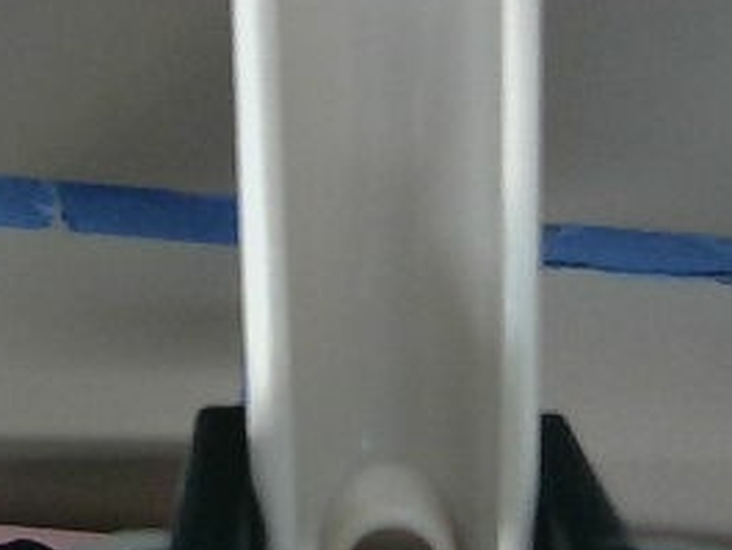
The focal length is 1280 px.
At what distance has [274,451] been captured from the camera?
0.142 metres

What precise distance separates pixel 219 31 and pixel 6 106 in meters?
0.036

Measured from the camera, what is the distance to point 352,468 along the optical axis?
15.0cm

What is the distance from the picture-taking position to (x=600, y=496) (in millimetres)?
136

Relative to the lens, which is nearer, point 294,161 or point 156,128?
point 294,161

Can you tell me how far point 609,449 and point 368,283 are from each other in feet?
0.327

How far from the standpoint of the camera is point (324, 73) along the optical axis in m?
0.146

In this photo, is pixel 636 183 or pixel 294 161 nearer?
pixel 294 161

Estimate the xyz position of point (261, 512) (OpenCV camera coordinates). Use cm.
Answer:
(-1.2, 2.6, 14.0)

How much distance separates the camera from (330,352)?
149 millimetres

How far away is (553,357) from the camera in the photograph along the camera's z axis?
22.7 centimetres

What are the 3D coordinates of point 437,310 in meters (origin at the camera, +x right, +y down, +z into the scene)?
(0.008, 0.004, 0.150)

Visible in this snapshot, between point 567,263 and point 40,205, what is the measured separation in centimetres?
8.9

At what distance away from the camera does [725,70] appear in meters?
0.208

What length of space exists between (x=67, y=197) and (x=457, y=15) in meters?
0.088

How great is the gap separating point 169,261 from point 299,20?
7.9cm

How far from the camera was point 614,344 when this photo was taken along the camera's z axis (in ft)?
0.742

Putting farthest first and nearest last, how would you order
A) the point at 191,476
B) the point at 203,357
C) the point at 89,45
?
the point at 203,357 → the point at 89,45 → the point at 191,476

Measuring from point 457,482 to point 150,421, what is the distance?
9.0 cm

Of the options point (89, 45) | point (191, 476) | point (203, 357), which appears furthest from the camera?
point (203, 357)

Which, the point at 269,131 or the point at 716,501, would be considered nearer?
the point at 269,131

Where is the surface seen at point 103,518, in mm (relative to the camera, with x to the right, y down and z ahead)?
(-48, 44, 234)

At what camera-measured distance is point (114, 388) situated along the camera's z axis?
22.3 cm
